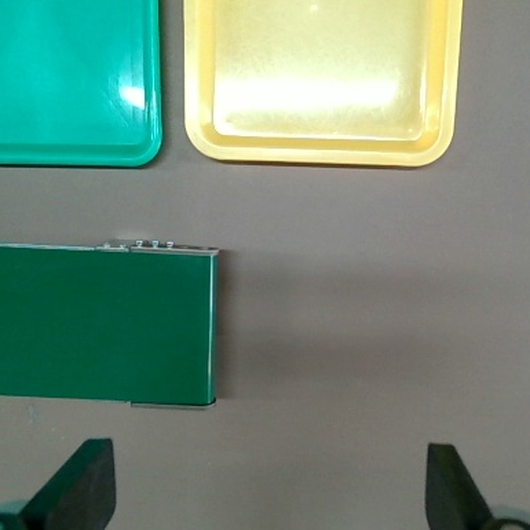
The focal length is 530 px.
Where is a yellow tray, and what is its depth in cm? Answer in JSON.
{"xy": [324, 32], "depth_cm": 53.2}
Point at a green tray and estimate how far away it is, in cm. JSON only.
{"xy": [26, 29], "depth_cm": 52.8}
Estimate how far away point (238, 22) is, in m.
0.529
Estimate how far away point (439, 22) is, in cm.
52.3
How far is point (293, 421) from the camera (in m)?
0.600
